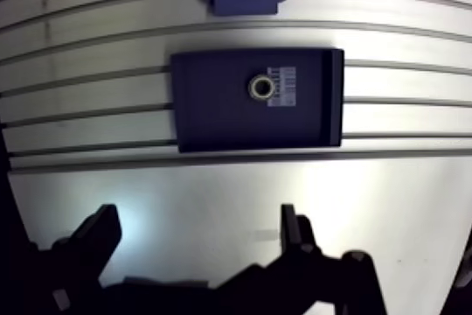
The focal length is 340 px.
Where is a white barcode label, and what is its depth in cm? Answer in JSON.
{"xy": [282, 74], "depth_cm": 40.9}
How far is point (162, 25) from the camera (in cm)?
38.3
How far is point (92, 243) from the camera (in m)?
0.135
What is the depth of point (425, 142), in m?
0.458
